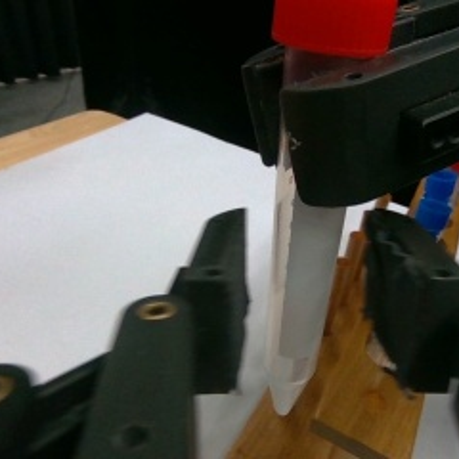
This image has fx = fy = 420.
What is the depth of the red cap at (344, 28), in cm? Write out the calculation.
Physical size: about 2.1 cm
Edge pixels: (274, 28), (391, 28)
Apparent size = 391 - 274 = 117 px
Distance = focal length * physical size / apparent size = 420 * 2.1 / 117 = 7.5 cm
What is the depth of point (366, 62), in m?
0.08
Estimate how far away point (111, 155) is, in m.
0.45
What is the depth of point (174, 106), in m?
1.26
